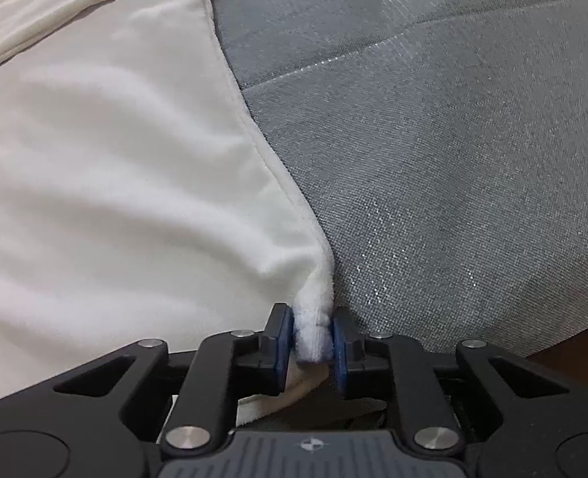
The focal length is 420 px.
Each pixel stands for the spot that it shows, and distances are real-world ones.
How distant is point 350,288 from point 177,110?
128mm

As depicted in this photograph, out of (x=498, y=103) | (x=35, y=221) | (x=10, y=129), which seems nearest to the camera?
(x=498, y=103)

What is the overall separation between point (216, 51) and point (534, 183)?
18.2 cm

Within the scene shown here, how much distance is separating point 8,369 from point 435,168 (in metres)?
0.225

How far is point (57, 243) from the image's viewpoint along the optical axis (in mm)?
194

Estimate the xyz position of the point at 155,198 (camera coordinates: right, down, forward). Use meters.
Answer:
(-0.060, -0.017, 0.175)

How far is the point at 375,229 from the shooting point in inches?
6.84

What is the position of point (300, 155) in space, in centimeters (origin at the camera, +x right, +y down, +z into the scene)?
(0.3, -3.8, 19.2)

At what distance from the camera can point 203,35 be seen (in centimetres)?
22.7

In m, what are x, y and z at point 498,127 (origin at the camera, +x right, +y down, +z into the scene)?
(0.097, -0.052, 0.178)

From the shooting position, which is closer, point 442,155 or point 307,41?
point 442,155

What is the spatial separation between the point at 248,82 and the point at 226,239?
0.102 metres

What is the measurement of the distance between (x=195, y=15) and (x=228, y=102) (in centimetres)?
8.2

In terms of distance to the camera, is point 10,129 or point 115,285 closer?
point 115,285

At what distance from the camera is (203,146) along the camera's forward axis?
0.640 ft

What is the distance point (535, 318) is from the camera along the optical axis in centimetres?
14.9

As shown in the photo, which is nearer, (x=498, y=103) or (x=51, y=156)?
(x=498, y=103)

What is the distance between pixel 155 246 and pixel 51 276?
0.067m

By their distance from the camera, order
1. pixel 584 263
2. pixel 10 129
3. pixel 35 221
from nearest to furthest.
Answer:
1. pixel 584 263
2. pixel 35 221
3. pixel 10 129

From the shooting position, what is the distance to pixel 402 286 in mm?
164

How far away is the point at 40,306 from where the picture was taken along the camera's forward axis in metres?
0.171

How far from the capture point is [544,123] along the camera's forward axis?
0.570 ft

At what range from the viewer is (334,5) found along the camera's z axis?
8.77 inches
